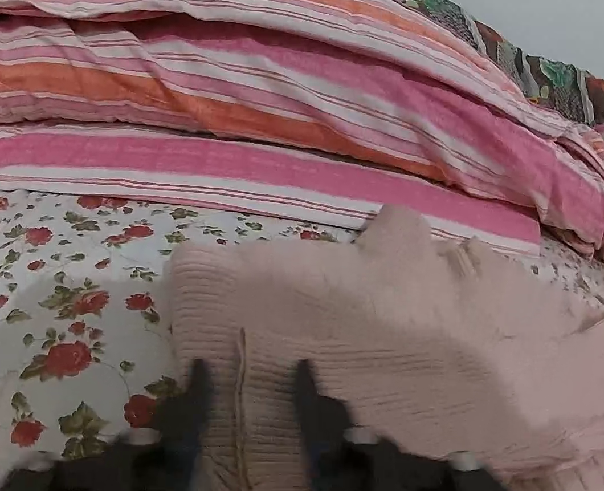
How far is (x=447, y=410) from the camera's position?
0.133 meters

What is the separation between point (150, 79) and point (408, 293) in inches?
11.12

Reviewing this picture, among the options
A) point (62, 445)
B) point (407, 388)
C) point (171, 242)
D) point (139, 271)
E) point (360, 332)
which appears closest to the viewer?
point (62, 445)

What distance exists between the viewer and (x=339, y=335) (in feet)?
0.507

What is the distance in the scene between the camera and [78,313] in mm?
144

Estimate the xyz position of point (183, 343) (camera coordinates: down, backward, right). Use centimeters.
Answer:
(3.8, -12.6, -4.6)

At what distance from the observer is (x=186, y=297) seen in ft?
0.462

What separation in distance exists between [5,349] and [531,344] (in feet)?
1.033

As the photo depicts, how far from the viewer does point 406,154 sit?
0.355 m

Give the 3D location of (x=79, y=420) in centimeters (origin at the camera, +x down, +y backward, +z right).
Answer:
(6.5, -10.0, -8.3)

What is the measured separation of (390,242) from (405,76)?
18.6 centimetres

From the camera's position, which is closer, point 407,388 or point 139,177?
point 407,388

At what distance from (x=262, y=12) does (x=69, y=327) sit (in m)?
0.296

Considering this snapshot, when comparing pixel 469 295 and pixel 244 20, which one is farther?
pixel 244 20

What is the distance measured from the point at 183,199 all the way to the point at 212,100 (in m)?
0.108

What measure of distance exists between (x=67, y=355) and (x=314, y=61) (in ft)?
1.011

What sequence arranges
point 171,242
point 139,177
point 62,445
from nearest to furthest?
1. point 62,445
2. point 171,242
3. point 139,177

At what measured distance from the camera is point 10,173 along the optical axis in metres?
0.230

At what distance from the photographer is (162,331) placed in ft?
0.500

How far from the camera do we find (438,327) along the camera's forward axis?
0.637 ft

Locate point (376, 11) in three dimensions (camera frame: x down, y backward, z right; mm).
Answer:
(-254, -314, 90)

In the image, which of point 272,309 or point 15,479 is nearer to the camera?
point 15,479

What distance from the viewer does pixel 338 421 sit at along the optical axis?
0.085 metres
